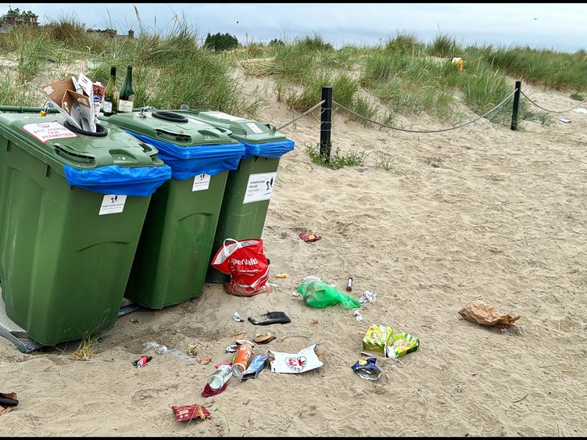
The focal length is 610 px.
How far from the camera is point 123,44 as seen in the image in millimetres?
8949

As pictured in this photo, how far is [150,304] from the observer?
4.08 meters

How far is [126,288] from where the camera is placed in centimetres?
416

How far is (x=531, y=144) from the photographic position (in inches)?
476

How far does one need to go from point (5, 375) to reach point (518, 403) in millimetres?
2837

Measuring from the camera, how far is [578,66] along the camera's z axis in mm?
21766

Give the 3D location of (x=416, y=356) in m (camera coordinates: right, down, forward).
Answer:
(0.77, 0.86, 3.91)

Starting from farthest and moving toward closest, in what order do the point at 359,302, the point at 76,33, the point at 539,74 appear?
the point at 539,74 > the point at 76,33 > the point at 359,302

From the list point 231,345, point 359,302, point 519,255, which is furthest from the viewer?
point 519,255

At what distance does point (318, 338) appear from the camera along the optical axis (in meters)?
3.98

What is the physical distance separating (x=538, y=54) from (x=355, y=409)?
20376 millimetres

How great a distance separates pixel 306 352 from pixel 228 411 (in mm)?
783

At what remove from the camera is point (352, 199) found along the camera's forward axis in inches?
278

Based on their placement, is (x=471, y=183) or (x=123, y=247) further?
(x=471, y=183)

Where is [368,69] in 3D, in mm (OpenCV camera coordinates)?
(1470, -2965, 12103)

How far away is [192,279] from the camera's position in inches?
167

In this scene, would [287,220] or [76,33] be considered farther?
[76,33]

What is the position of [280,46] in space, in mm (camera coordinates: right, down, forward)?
(-253, -3266, 11509)

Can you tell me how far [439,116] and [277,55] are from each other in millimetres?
3528

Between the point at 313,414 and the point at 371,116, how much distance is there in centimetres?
814

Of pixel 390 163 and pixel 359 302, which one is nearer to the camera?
pixel 359 302

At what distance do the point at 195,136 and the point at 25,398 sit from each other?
1.79 meters

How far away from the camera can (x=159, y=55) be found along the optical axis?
28.5ft
